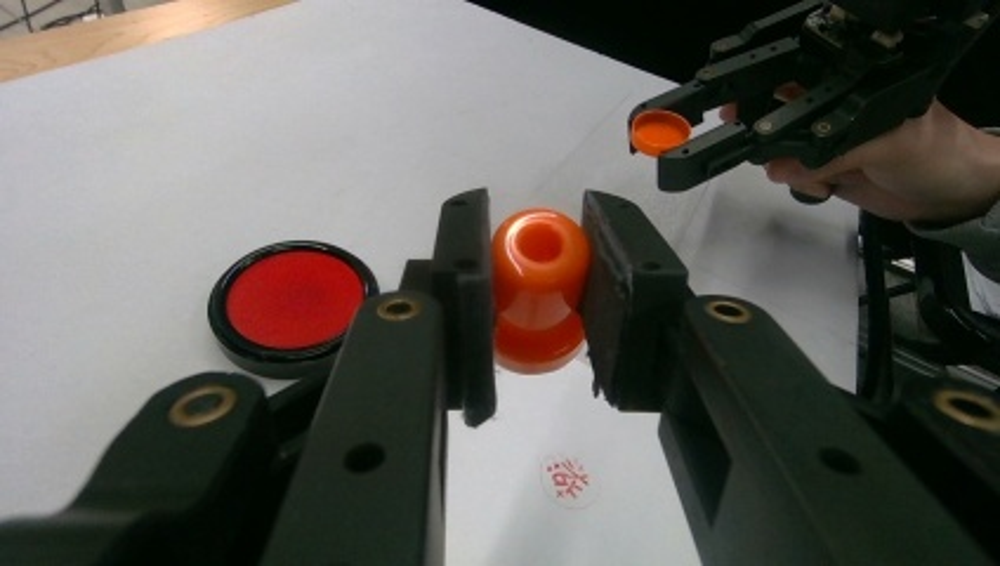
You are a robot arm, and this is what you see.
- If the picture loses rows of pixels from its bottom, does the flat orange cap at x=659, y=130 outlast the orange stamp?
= yes
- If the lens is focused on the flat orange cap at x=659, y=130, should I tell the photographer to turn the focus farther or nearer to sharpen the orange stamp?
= nearer
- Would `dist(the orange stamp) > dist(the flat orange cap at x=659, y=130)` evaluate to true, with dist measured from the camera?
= no
